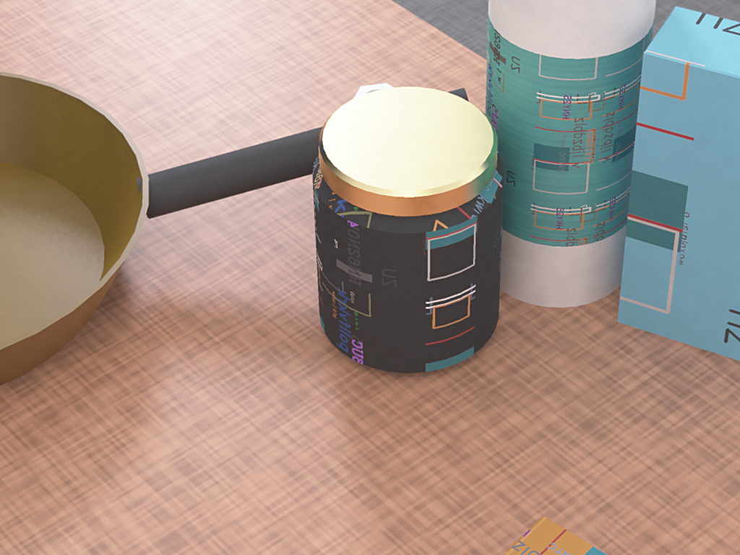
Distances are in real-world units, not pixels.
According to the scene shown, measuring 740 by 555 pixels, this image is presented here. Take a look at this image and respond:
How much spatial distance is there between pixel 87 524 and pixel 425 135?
23.2 centimetres

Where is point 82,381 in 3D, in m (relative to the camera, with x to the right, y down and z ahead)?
(-0.138, 0.050, 0.887)

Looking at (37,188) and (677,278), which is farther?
(37,188)

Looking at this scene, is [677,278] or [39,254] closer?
[677,278]

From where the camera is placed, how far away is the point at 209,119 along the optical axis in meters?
1.043

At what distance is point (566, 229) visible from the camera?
2.907 feet

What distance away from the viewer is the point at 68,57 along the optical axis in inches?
42.96

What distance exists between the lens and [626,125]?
0.858m

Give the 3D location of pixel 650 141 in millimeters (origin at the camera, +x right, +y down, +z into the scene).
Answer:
(127, -61, 832)

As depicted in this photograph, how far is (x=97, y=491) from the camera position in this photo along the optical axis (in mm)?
834

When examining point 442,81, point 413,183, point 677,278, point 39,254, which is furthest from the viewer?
point 442,81

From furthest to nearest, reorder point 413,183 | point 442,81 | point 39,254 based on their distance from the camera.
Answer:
1. point 442,81
2. point 39,254
3. point 413,183

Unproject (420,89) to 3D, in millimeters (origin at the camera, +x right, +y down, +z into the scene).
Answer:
(24, -88, 868)

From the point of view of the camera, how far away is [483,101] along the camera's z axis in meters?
1.051

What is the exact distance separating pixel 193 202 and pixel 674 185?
24.6 cm

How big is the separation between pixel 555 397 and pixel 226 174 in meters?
0.200

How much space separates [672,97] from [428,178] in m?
0.113

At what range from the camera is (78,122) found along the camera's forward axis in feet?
3.230

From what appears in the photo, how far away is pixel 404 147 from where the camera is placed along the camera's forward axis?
0.835 meters

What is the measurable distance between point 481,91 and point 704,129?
26.1cm

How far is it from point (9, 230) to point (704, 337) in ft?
1.190

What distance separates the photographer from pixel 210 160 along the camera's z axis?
0.932m

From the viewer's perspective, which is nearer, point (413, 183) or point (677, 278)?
point (413, 183)
